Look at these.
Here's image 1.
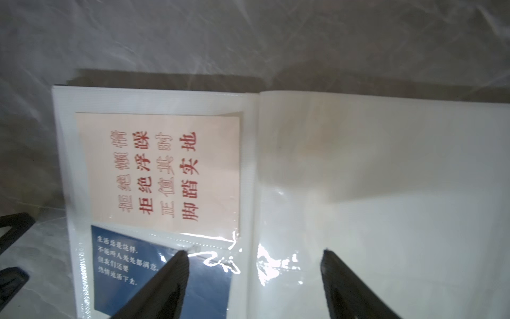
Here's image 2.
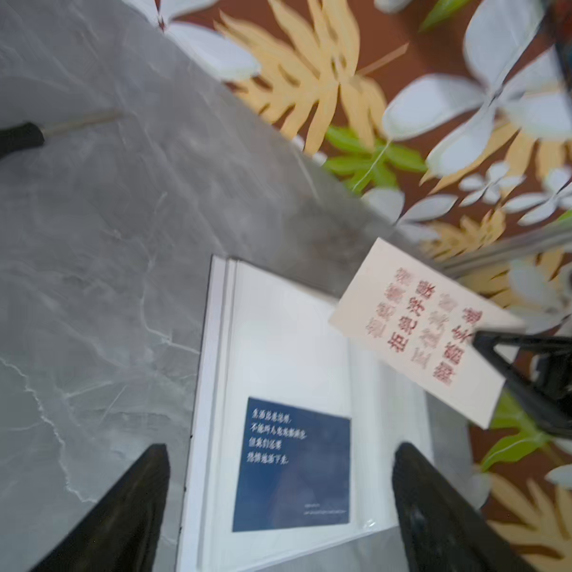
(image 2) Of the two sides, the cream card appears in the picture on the right.
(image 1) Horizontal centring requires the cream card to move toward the right.
